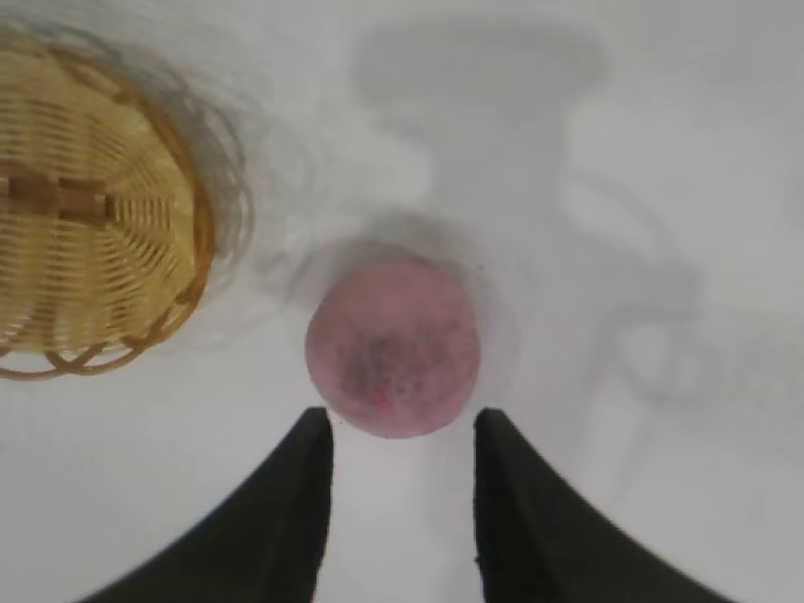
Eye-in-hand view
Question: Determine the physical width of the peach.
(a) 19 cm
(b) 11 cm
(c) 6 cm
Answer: c

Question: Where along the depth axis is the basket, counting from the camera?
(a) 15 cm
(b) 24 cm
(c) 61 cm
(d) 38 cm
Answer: b

